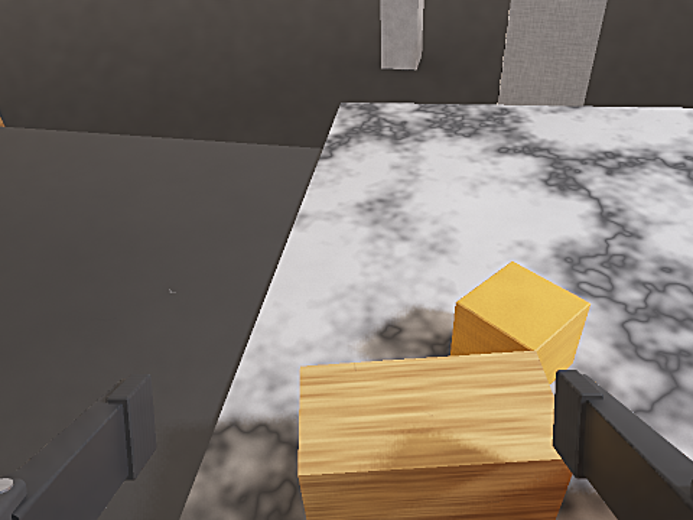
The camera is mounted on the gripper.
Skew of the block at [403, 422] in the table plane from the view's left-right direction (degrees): 3°
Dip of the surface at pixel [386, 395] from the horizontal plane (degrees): 0°
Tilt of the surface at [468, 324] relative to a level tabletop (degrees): 90°
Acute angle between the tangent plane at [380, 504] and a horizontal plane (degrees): 90°
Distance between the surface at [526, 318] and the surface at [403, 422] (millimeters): 72 millimetres
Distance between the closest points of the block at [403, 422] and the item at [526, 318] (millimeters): 6 millimetres
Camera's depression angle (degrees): 40°
